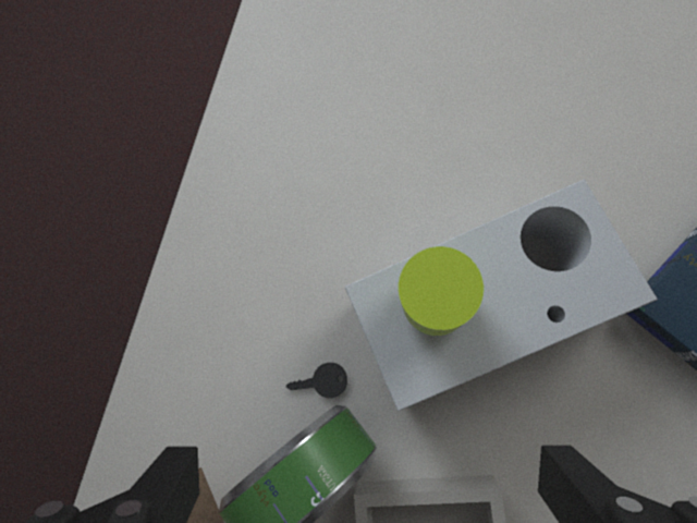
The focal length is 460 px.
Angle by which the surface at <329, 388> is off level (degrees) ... 0 deg
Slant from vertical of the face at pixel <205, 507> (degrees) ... 30 deg
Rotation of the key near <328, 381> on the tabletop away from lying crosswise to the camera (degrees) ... 29 deg
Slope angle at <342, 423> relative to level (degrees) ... 68 deg
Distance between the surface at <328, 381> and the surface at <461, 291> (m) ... 0.140 meters
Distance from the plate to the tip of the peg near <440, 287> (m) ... 0.052 meters
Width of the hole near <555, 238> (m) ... 0.035 meters
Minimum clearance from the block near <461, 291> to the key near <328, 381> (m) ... 0.026 meters
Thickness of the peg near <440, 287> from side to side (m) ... 0.035 meters
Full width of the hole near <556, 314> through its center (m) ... 0.009 meters
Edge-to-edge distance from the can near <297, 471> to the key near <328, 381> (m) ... 0.013 meters
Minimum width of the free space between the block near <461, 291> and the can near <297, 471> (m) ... 0.023 meters
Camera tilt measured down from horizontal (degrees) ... 76 deg
